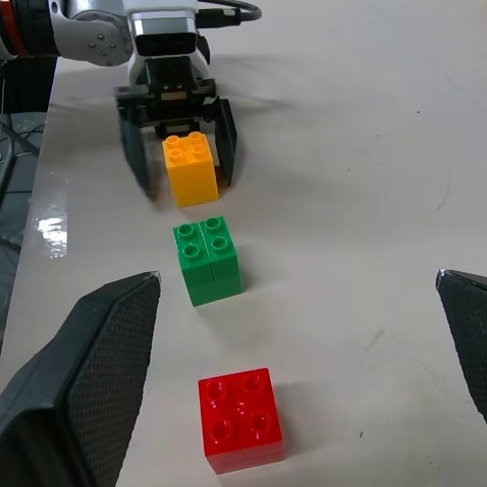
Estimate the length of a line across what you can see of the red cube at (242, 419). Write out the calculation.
Real size ≈ 2.9 cm
Edge pixels: (202, 428), (277, 413)
Size in the image = √((277 - 202)² + (428 - 413)²) = 76 px
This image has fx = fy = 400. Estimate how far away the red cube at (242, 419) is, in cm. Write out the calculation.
Distance from the camera = focal length × real size / size in the image = 400 × 2.9 / 76 = 15.3 cm
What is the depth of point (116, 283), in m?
0.082
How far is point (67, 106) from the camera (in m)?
0.384
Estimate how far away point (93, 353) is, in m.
0.063
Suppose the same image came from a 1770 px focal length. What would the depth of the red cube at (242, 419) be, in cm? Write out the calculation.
Distance from the camera = focal length × real size / size in the image = 1770 × 2.9 / 76 = 67.5 cm
